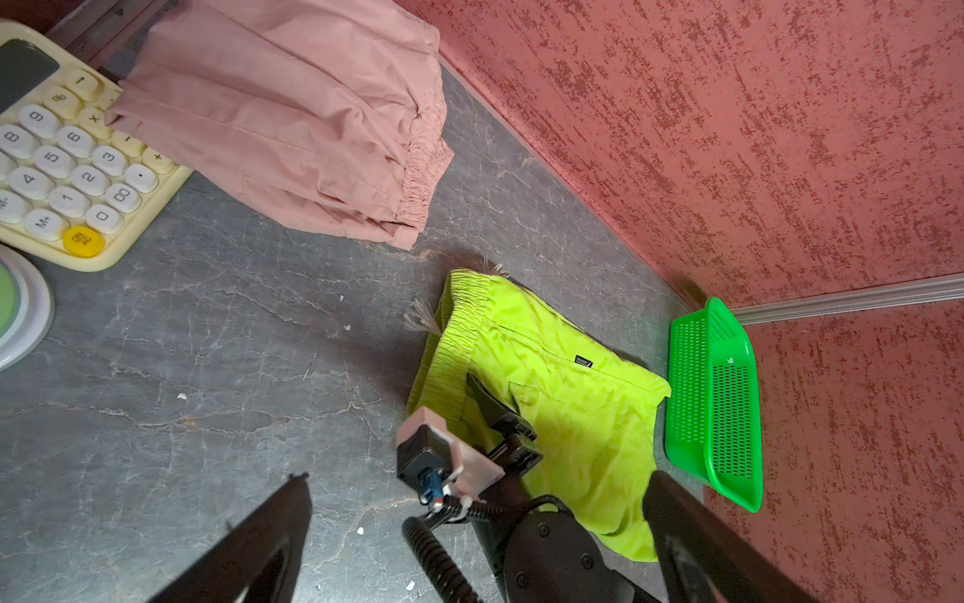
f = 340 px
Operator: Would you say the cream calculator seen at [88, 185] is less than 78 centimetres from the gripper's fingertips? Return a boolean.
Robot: true
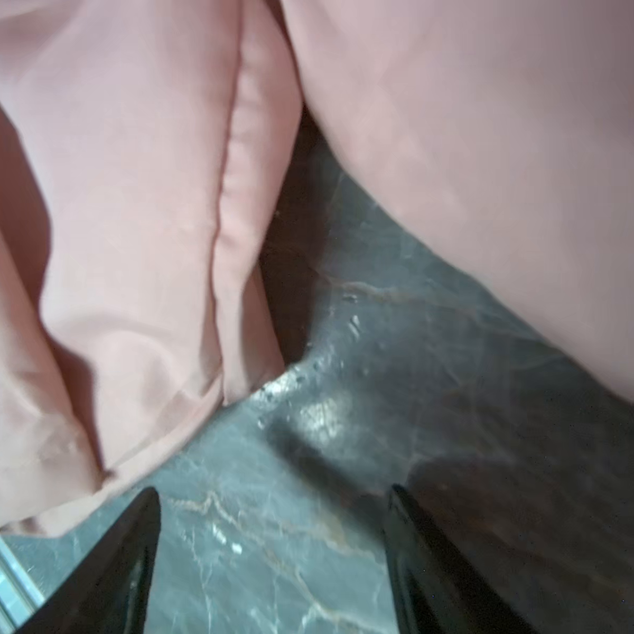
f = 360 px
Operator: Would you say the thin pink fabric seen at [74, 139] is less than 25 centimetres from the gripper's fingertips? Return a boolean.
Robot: true
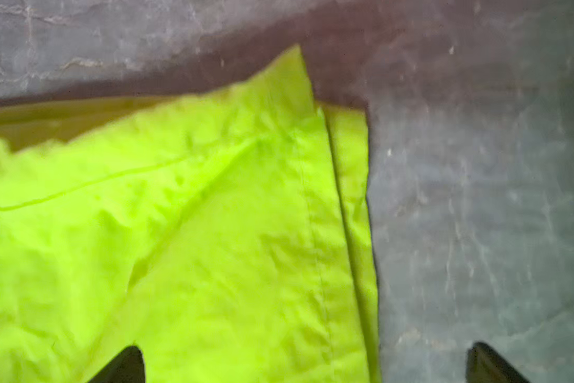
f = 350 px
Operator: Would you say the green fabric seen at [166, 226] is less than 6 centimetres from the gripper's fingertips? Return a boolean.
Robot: false
